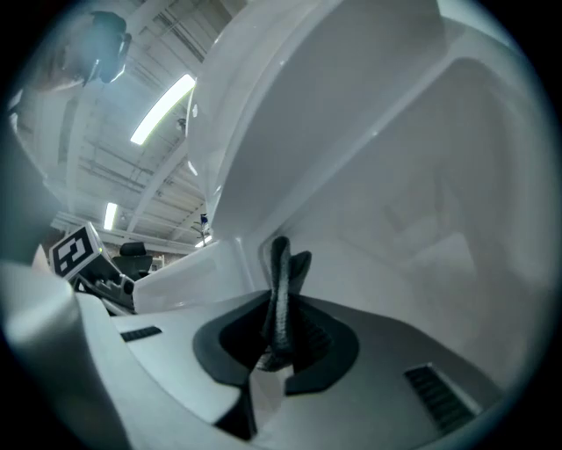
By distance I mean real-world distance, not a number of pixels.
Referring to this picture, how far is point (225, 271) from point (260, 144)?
0.439 feet

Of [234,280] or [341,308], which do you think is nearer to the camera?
[341,308]

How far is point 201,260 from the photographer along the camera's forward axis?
0.505 feet

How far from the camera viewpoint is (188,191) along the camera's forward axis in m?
2.915

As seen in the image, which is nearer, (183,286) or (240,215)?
(240,215)

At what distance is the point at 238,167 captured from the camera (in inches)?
2.92

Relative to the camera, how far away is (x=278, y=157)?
0.243 feet

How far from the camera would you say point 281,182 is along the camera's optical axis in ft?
0.296

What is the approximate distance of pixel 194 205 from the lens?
135.30 inches

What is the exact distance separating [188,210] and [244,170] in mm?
4390

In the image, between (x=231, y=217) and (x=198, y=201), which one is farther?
(x=198, y=201)

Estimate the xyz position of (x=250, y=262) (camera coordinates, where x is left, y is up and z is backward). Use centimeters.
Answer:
(3.4, -4.2, -14.3)

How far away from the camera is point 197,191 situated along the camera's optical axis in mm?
3069

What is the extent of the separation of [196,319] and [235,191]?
21.4 centimetres

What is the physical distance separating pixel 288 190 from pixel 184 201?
4.110 meters

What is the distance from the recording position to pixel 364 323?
54mm

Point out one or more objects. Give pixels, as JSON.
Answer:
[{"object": "white inner wall", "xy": [413, 202]}]

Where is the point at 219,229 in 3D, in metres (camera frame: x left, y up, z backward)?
(0.062, -0.005, -0.125)
